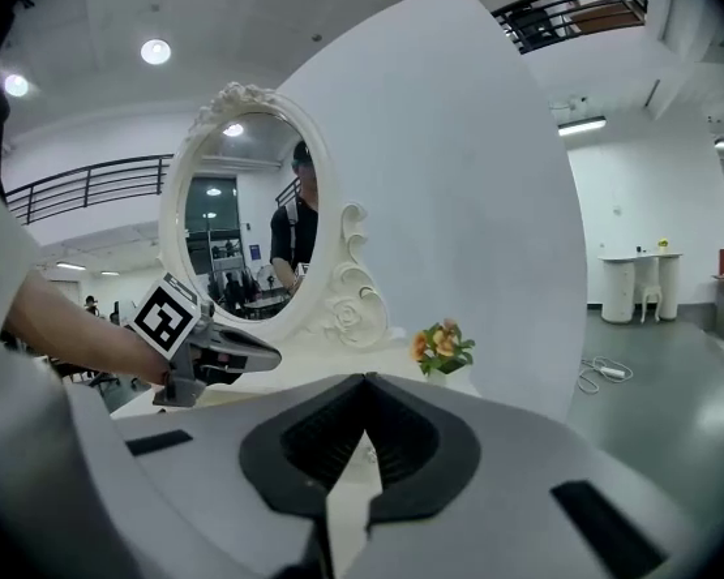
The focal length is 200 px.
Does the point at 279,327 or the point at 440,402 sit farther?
the point at 279,327

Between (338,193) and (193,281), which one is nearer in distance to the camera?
(338,193)

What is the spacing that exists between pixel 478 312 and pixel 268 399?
21.90 inches

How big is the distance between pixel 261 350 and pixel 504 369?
58.6 cm

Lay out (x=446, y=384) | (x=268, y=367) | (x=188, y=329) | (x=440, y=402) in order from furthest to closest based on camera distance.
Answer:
(x=446, y=384) → (x=268, y=367) → (x=188, y=329) → (x=440, y=402)

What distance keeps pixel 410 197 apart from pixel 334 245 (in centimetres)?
28.1

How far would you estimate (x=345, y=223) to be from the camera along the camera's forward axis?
0.39 m

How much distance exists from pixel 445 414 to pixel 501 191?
54.3 centimetres

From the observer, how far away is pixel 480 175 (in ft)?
1.38

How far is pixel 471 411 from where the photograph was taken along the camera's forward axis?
6.5cm

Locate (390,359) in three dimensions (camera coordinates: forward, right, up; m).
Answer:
(0.399, 0.059, -0.146)

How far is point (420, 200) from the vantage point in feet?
1.70

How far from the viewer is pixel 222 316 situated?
0.47m

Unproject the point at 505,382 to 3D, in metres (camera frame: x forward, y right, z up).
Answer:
(0.457, 0.400, -0.268)

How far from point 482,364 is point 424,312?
229mm

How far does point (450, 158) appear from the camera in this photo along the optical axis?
1.511 ft

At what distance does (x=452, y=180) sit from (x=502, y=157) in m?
0.15

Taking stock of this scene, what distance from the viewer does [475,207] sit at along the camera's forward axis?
45.6cm

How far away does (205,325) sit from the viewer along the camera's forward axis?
0.21 m

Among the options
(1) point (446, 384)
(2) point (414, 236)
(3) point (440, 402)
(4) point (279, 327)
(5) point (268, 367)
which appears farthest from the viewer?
(2) point (414, 236)

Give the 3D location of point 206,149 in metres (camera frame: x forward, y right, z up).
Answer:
(0.422, -0.470, 0.413)

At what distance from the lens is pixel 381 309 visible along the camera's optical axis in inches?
16.34
